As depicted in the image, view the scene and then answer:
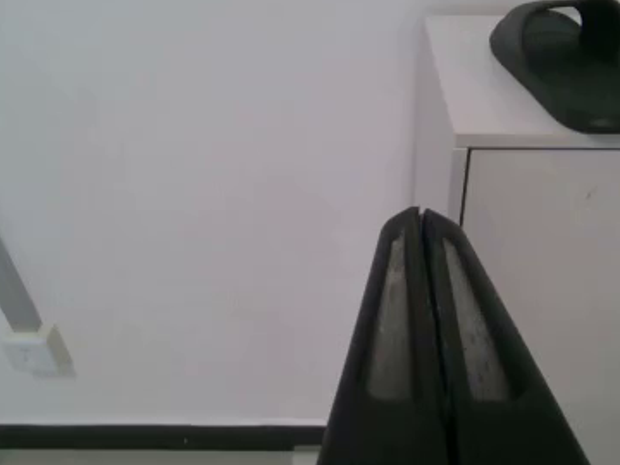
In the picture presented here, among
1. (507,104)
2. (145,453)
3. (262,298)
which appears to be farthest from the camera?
(145,453)

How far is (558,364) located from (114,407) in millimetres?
697

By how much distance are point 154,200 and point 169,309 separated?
0.166 meters

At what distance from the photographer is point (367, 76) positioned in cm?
55.6

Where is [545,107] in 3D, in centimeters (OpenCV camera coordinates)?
(13.8, -7.4, 31.9)

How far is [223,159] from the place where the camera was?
2.042 feet

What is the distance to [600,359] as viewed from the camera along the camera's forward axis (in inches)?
15.96

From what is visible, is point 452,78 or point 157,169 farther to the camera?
point 157,169

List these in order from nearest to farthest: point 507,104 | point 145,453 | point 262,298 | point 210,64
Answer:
point 507,104, point 210,64, point 262,298, point 145,453

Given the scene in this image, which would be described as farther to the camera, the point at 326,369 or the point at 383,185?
the point at 326,369

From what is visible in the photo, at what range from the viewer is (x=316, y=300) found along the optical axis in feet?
2.376

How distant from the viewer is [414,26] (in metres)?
0.527

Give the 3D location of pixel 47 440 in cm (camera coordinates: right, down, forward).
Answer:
(-41.2, 32.9, 92.3)

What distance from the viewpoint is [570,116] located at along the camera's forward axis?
0.980 feet

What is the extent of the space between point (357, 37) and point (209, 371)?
1.680 feet

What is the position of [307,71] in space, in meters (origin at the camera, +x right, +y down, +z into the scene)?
(-0.001, -0.158, 0.561)

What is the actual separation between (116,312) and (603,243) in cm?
61.9

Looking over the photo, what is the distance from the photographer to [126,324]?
2.546ft

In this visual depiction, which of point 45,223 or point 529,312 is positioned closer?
point 529,312

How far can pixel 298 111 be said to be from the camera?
1.917ft

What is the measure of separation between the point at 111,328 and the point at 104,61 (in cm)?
36.6

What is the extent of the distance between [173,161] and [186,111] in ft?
0.201

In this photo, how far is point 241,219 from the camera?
0.664 metres
